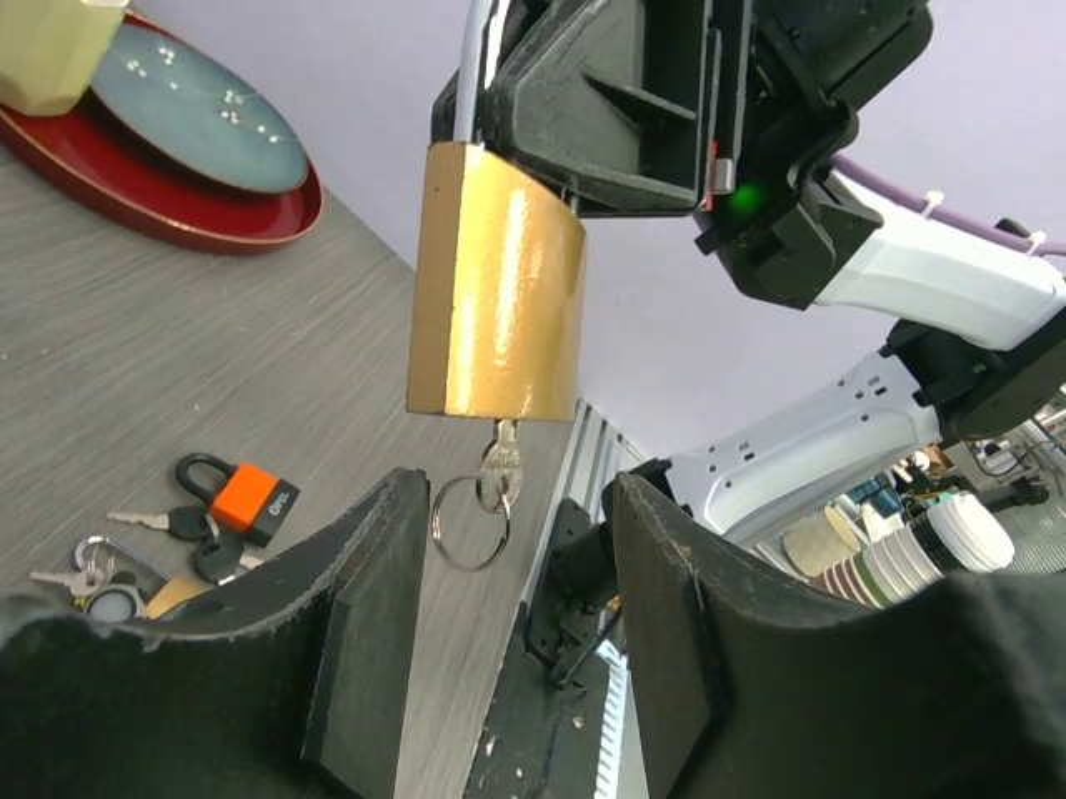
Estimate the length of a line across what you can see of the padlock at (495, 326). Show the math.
True size: about 4.9 cm
Endpoints: (488, 417), (509, 164)
Size in the image = sqrt((509 - 488)^2 + (417 - 164)^2) = 254 px
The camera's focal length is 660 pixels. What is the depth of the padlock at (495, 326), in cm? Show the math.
Depth = focal length * true size / size in the image = 660 * 4.9 / 254 = 12.7 cm
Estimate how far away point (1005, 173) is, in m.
0.64
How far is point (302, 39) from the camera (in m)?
0.72
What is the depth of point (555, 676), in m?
0.52
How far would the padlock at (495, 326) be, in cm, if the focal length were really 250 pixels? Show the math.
Depth = focal length * true size / size in the image = 250 * 4.9 / 254 = 4.8 cm
